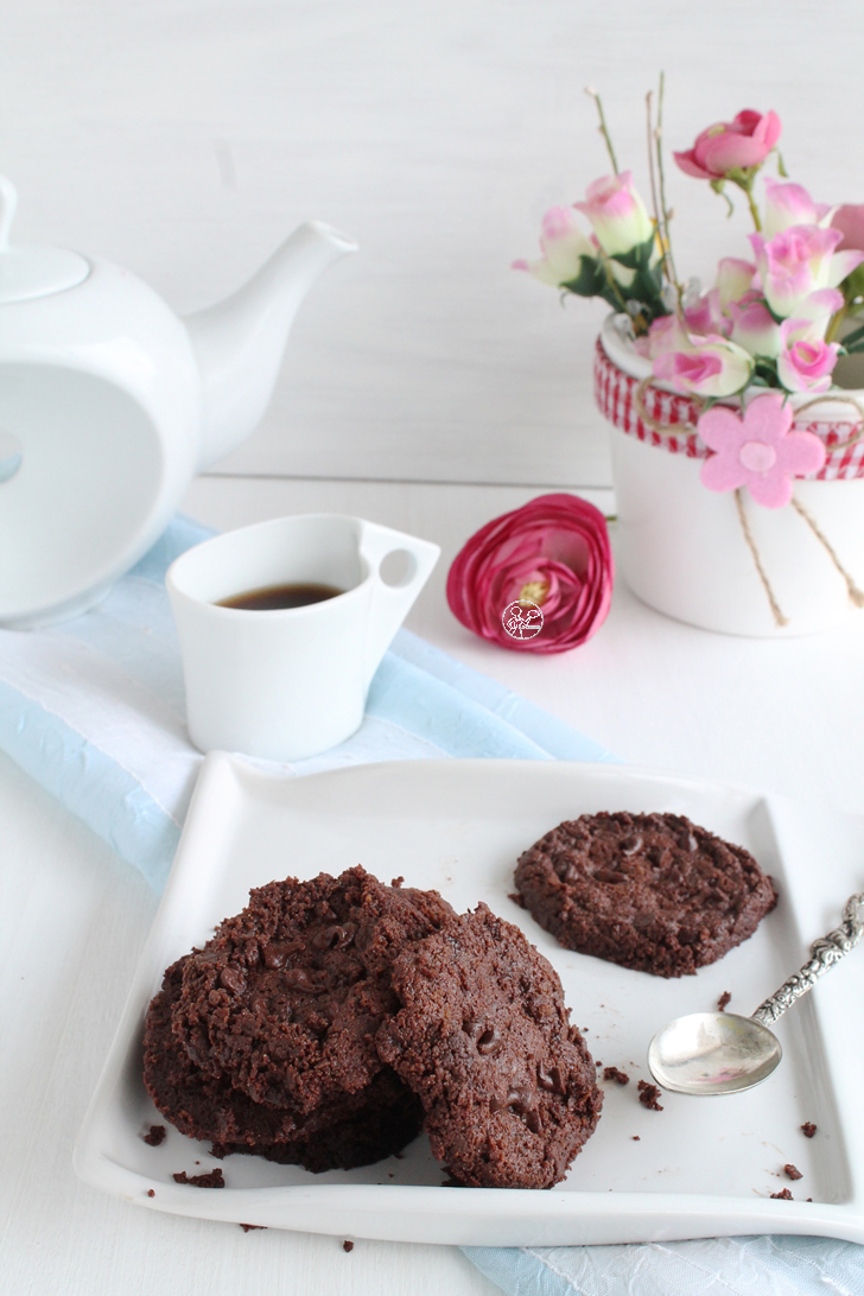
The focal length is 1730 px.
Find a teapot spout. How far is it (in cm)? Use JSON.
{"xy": [254, 337], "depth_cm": 67.5}
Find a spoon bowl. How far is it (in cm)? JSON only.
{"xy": [712, 1054], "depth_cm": 47.8}
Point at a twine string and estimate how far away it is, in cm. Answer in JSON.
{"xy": [758, 561], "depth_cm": 65.4}
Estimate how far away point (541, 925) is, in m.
0.521
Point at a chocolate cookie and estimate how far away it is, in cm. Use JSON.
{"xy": [302, 989], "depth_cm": 45.4}
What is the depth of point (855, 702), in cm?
65.4
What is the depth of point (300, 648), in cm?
58.2
